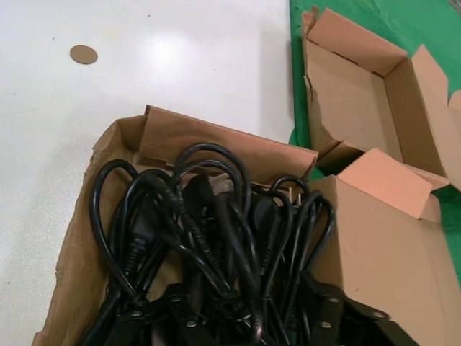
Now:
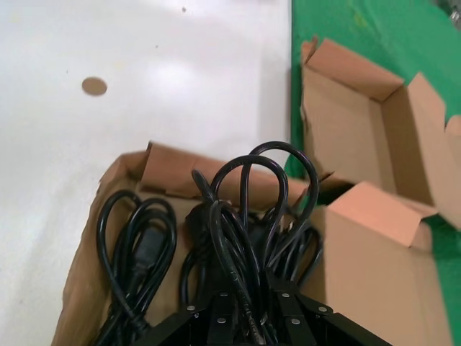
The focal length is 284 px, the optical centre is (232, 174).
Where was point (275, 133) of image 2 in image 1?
[278, 106]
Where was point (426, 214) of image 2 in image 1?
[437, 185]
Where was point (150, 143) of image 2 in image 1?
[148, 107]
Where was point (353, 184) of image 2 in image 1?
[363, 151]
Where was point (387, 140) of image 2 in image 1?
[392, 114]
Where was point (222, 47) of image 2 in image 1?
[219, 17]
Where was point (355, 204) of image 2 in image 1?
[365, 174]
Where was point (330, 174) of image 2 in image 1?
[340, 142]
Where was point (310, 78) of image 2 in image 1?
[311, 51]
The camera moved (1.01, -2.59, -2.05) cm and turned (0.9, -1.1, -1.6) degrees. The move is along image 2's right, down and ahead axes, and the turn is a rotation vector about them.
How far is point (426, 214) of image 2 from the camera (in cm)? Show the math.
Same point in image 1: (437, 185)
Lens distortion: small
Without the rotation = (437, 185) rotated by (-0.9, 1.1, 1.6) degrees = (445, 196)
Shift in x = 445 - 426 = 19 px
Pixels from centre = 445 - 232 = 213 px
Depth = (focal length × move right - pixels from centre × move ahead) / shift = (284 × 1.01 - 213 × (-2.05)) / 19 = (286.84 - (-436.65)) / 19 = 723.49 / 19 = 38.1 cm
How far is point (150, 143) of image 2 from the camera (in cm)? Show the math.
Same point in image 1: (148, 107)
Lens distortion: small
Without the rotation = (148, 107) rotated by (-0.9, 1.1, 1.6) degrees = (156, 110)
Shift in y = 110 - 143 = -33 px
Pixels from centre = 110 - 174 = -64 px
Depth = (focal length × move down - pixels from centre × move ahead) / shift = (284 × (-2.59) - (-64) × (-2.05)) / (-33) = (-735.56 - 131.2) / (-33) = -866.76 / (-33) = 26.3 cm
